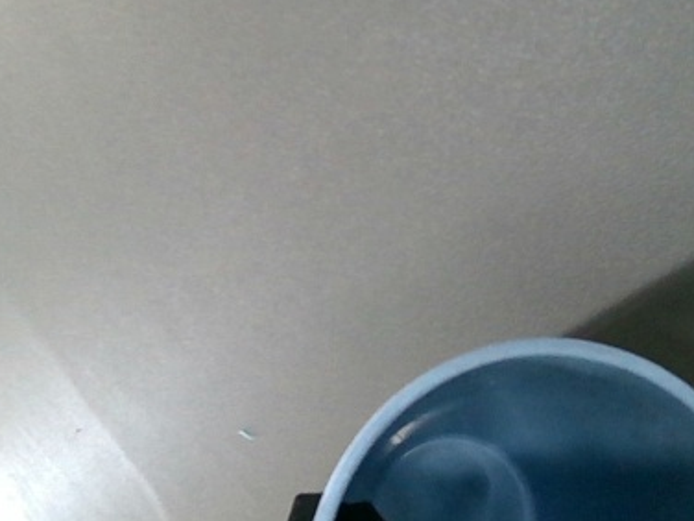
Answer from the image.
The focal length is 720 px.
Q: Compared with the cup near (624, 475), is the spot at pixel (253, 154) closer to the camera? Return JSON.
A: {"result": false}
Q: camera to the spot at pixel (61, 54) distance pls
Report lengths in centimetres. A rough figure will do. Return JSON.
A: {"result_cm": 28}
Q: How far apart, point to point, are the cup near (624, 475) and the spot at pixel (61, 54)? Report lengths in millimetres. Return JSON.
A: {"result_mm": 248}
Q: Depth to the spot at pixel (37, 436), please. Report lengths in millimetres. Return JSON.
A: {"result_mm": 515}
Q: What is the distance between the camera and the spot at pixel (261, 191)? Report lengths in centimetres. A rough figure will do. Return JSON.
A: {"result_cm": 24}
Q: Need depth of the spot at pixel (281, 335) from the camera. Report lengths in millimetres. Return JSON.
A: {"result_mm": 269}
